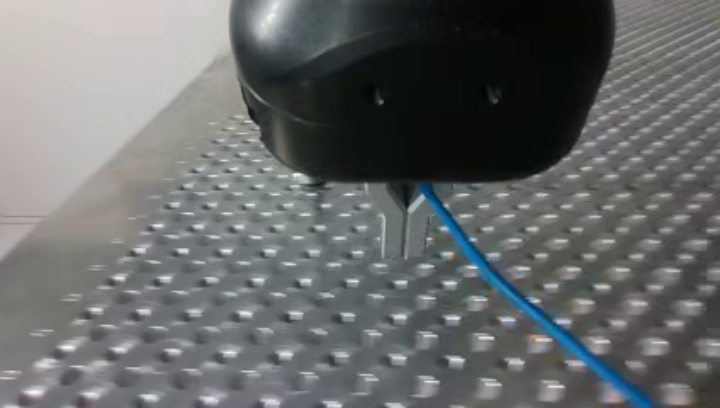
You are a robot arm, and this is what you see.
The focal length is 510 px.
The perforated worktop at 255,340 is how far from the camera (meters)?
About 0.190 m.

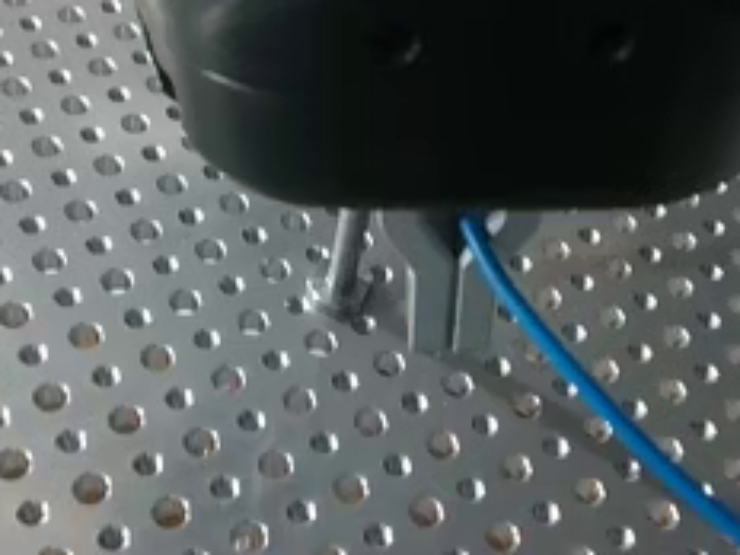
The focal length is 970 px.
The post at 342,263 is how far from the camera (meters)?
About 0.267 m.

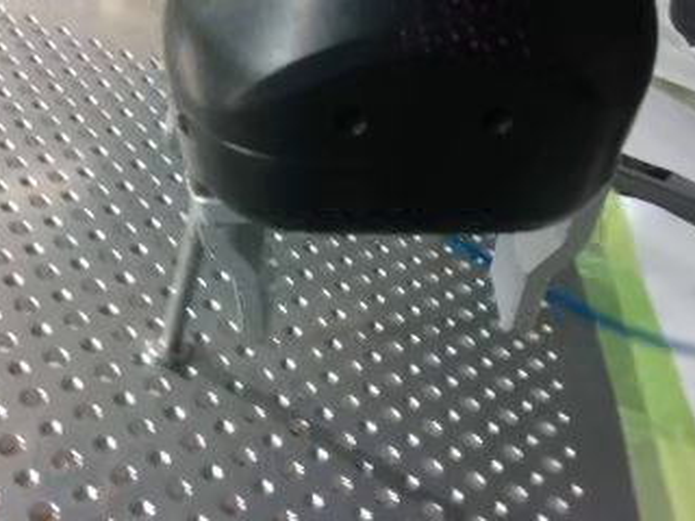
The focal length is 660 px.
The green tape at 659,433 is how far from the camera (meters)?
About 0.346 m.

